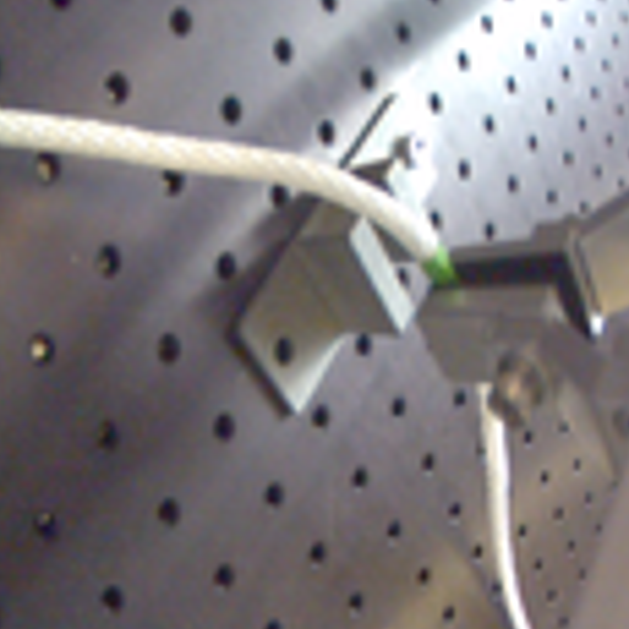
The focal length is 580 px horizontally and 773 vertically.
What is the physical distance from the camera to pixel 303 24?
6.87 inches

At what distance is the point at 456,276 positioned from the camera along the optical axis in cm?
13.8

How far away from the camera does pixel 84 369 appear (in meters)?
0.138

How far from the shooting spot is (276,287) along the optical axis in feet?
0.547

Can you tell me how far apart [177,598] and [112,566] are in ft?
0.072

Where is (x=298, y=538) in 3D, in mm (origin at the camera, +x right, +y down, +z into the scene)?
(-5, 54, 178)

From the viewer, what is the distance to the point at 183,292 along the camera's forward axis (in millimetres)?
154

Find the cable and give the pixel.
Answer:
(134, 144)

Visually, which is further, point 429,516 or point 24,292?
point 429,516

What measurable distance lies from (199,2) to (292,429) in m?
0.100

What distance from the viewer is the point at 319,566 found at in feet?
0.604

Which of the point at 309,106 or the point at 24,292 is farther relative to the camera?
the point at 309,106

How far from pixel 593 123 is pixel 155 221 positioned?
25.0 cm

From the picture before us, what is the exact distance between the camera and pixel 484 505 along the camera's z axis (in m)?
0.235

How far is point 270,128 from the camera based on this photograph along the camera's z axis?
0.553 feet

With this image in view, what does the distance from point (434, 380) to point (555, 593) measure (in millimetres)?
144

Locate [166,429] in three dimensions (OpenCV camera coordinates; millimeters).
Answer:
(-40, 23, 152)

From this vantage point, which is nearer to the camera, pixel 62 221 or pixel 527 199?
pixel 62 221
